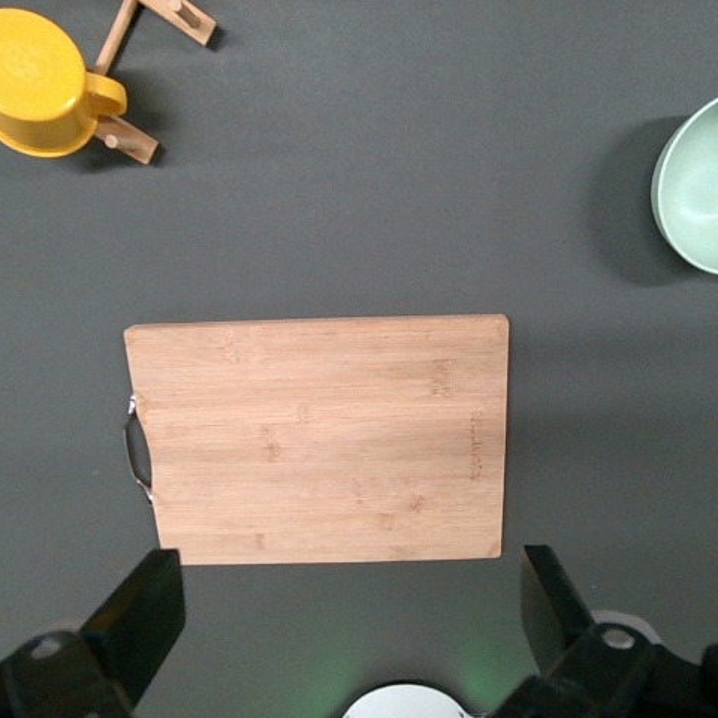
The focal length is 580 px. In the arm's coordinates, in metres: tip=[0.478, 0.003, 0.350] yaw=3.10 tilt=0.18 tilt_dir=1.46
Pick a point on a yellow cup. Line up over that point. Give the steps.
Yellow cup: at (38, 100)
Spot straight below the gripper: (382, 331)
Offset right in the picture ≈ -0.210 m
Offset up in the picture ≈ 0.171 m
Picture right, in the arm's axes = (cos(yaw), sin(yaw)) = (cos(3.10), sin(3.10)) = (-0.999, 0.042)
Picture up, in the arm's axes = (-sin(yaw), cos(yaw)) = (-0.042, -0.999)
Move = offset right × picture right + offset up × picture up = -0.210 × (-0.999, 0.042) + 0.171 × (-0.042, -0.999) = (0.203, -0.180) m
New position = tip + move = (0.478, 0.003) + (0.203, -0.180) = (0.681, -0.177) m
Length of the move = √(0.203² + (-0.180)²) = 0.271 m
Lined up before moving (within 0.02 m)? 0.271 ≥ 0.02, so no
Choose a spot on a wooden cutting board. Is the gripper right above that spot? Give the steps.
Wooden cutting board: at (314, 440)
Spot straight below the gripper: (382, 331)
Offset right in the picture ≈ -0.064 m
Offset up in the picture ≈ -0.100 m
Picture right, in the arm's axes = (cos(yaw), sin(yaw)) = (cos(3.10), sin(3.10)) = (-0.999, 0.042)
Picture up, in the arm's axes = (-sin(yaw), cos(yaw)) = (-0.042, -0.999)
Move = offset right × picture right + offset up × picture up = -0.064 × (-0.999, 0.042) + (-0.100) × (-0.042, -0.999) = (0.068, 0.097) m
New position = tip + move = (0.478, 0.003) + (0.068, 0.097) = (0.546, 0.100) m
Length of the move = √(0.068² + 0.097²) = 0.118 m
Lined up (within 0.02 m)? 0.118 ≥ 0.02, so no
